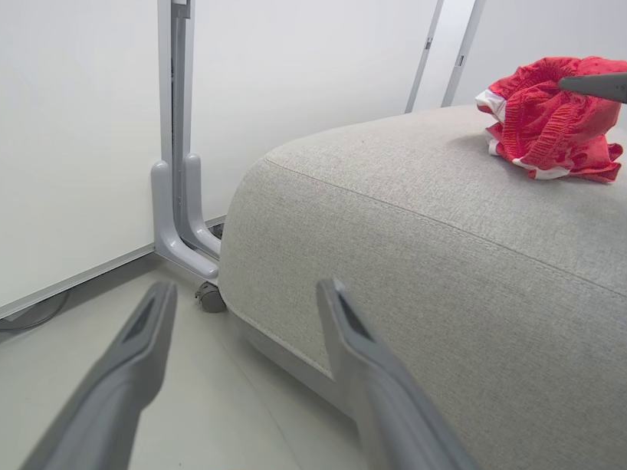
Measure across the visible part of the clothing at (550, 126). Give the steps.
Physical size: about 12.0 cm
Edge pixels: (548, 178), (553, 57)
Apparent size = sqrt((553 - 548)^2 + (178 - 57)^2) = 121 px
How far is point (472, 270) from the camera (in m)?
0.315
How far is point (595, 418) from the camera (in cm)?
27.4
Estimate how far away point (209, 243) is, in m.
0.793
